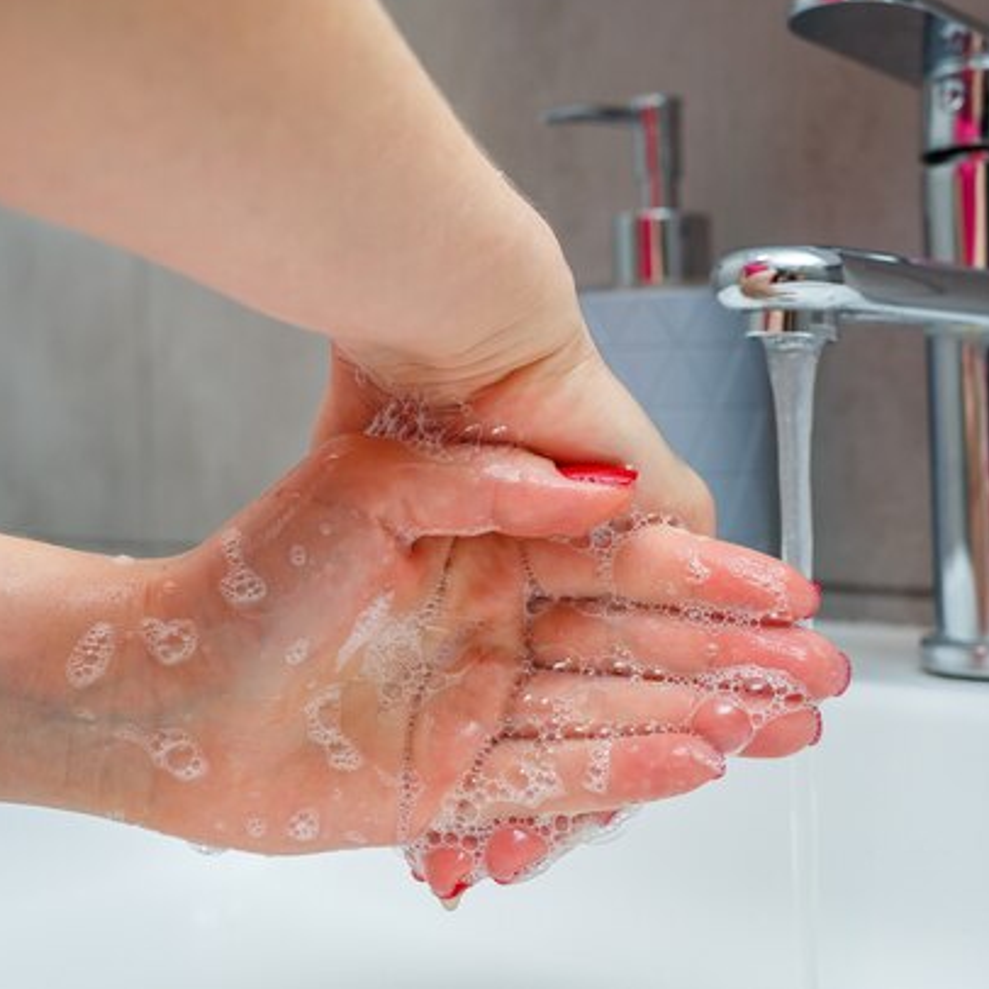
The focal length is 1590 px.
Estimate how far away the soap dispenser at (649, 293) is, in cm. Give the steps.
Edge pixels: (600, 103), (747, 547)
True size ≈ 19.9 cm
Size in pixels = √((747 − 600)² + (547 − 103)²) = 468 px
Depth = focal length × true size ÷ size in pixels = 1590 × 19.9 ÷ 468 = 67.6 cm
